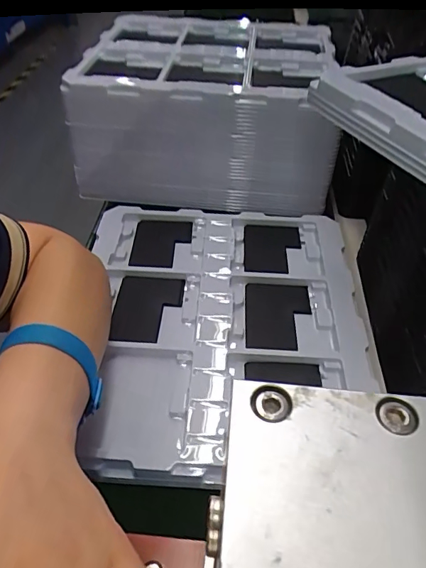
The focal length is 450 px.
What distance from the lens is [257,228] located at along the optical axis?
538 millimetres

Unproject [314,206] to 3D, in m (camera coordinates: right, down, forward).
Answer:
(0.124, -0.094, 0.555)

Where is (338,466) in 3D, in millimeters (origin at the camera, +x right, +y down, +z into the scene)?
(27, 39, 97)

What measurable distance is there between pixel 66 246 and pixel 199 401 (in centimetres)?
16.8

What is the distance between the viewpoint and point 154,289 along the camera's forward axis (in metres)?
0.468

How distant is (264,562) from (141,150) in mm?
570

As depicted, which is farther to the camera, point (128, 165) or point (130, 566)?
point (128, 165)

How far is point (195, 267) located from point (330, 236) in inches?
6.50

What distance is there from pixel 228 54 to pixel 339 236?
318 mm

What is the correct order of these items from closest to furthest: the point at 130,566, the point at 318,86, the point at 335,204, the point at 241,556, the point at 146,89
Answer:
the point at 241,556 < the point at 130,566 < the point at 318,86 < the point at 146,89 < the point at 335,204

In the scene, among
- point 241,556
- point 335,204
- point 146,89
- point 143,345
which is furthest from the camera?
point 335,204

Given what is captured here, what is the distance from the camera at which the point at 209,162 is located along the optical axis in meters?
0.565

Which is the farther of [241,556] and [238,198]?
[238,198]

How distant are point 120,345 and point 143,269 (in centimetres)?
9.9

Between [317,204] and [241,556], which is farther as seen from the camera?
[317,204]

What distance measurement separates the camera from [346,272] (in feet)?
1.526

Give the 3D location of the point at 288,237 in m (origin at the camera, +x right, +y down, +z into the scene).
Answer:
(0.089, -0.055, 0.533)

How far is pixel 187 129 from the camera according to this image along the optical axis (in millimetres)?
547

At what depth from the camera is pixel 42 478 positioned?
0.195 m

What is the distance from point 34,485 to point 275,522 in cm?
14.0

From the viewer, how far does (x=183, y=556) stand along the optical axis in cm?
20.3

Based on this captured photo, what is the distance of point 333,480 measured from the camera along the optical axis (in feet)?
0.311

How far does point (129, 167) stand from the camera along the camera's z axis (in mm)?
617
